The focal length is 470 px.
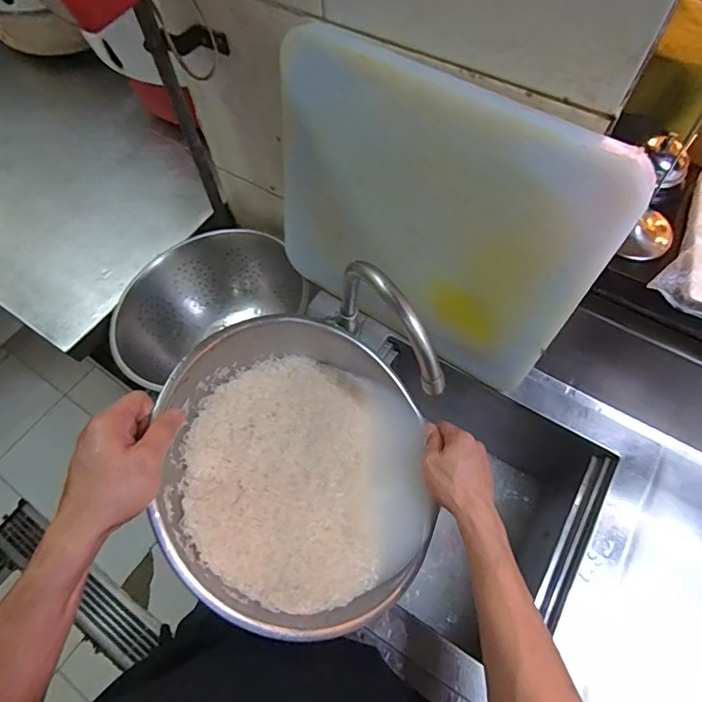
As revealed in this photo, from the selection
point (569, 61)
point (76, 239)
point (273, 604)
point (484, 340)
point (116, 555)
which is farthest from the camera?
point (116, 555)

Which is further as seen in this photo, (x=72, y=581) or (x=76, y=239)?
(x=76, y=239)

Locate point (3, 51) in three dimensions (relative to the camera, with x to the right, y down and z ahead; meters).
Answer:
(-0.892, -0.768, 1.199)

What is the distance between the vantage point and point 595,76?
379 millimetres

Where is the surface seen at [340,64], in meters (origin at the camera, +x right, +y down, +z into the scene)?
(-0.011, -0.291, 0.475)

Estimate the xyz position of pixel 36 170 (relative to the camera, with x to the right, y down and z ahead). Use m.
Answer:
(-0.659, -0.379, 0.979)

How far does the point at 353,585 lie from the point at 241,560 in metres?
0.114

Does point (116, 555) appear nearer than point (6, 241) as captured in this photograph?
No

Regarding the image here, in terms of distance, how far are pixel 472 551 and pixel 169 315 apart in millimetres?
667

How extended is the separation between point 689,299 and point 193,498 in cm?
50.0

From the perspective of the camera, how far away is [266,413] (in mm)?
520

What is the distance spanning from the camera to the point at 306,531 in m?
0.476

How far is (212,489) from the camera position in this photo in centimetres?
46.8

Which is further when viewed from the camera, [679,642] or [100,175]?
[100,175]

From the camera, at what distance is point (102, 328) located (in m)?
0.796

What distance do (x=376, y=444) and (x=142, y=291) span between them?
1.721ft

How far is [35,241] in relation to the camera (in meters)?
0.882

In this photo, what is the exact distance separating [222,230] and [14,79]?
32.78 inches

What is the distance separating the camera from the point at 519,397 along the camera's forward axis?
2.143ft

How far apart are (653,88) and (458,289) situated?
0.310 metres

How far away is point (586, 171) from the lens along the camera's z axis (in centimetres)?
39.8

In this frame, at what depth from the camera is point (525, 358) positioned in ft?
1.872

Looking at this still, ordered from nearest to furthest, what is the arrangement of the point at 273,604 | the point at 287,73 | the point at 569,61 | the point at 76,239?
the point at 569,61 → the point at 273,604 → the point at 287,73 → the point at 76,239
